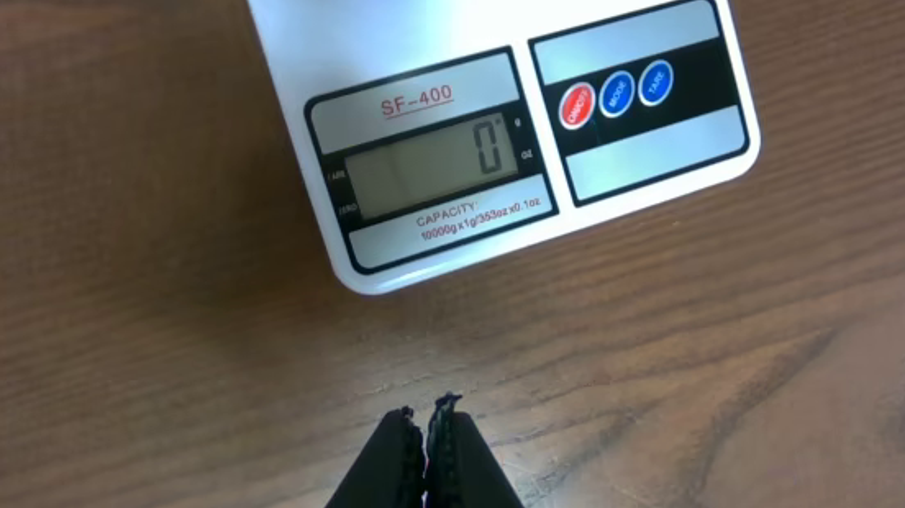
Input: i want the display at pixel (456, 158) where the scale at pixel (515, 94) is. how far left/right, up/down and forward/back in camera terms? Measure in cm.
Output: right 1.9 centimeters; up 2.1 centimeters; forward 0.2 centimeters
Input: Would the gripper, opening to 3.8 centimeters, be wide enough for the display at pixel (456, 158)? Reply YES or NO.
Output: YES
